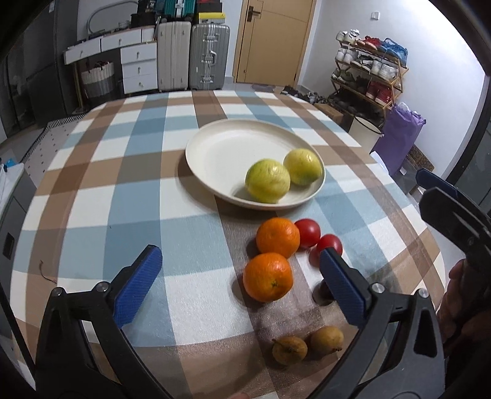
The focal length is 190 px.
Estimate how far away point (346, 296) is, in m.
0.068
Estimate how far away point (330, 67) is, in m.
1.662
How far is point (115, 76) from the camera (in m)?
1.322
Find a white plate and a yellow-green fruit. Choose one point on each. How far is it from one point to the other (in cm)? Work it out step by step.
White plate: at (224, 149), depth: about 28.3 cm
Yellow-green fruit: at (266, 179), depth: about 18.8 cm
Difference across the image: about 7.4 cm
Depth difference = 28.3 - 18.8 = 9.5 cm
Distance = sqrt(difference across the image^2 + depth difference^2) = sqrt(7.4^2 + 9.5^2) = 12.0 cm
